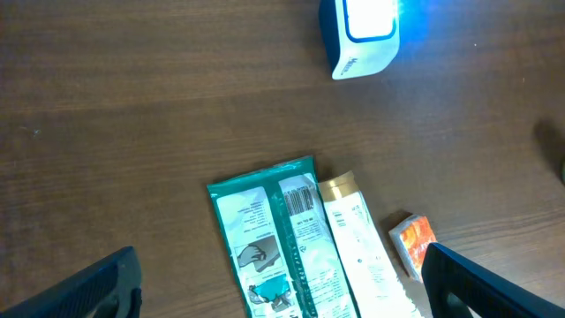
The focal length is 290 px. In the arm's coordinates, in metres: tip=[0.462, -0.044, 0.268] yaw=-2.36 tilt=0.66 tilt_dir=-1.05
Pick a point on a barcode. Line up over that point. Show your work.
Barcode: pixel (298, 200)
Spot straight below the gripper: (239, 225)
Gap right in the image ~ 0.074 m
Gap up in the image ~ 0.032 m
Image right, in the arm's axes = (cos(yaw), sin(yaw)) = (cos(-2.36), sin(-2.36)) = (-0.710, -0.704)
Image up, in the arm's axes = (-sin(yaw), cos(yaw)) = (0.704, -0.710)
Move = gap right * image right + gap up * image up = 0.074 * (-0.710, -0.704) + 0.032 * (0.704, -0.710) = (-0.030, -0.075) m
Goal = tip + move = (0.462, -0.044) + (-0.030, -0.075) = (0.432, -0.119) m
Length of the move = sqrt((-0.030)**2 + (-0.075)**2) = 0.081 m
Lined up before the move (within 0.02 m)? 0.081 >= 0.02, so no
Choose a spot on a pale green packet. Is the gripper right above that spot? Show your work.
Pale green packet: pixel (287, 268)
Spot straight below the gripper: (239, 225)
Gap right in the image ~ 0.060 m
Gap up in the image ~ -0.052 m
Image right, in the arm's axes = (cos(yaw), sin(yaw)) = (cos(-2.36), sin(-2.36)) = (-0.710, -0.704)
Image up, in the arm's axes = (-sin(yaw), cos(yaw)) = (0.704, -0.710)
Move = gap right * image right + gap up * image up = 0.060 * (-0.710, -0.704) + (-0.052) * (0.704, -0.710) = (-0.079, -0.005) m
Goal = tip + move = (0.462, -0.044) + (-0.079, -0.005) = (0.383, -0.049) m
Length of the move = sqrt((-0.079)**2 + (-0.005)**2) = 0.079 m
Lined up (within 0.02 m)? 0.079 >= 0.02, so no
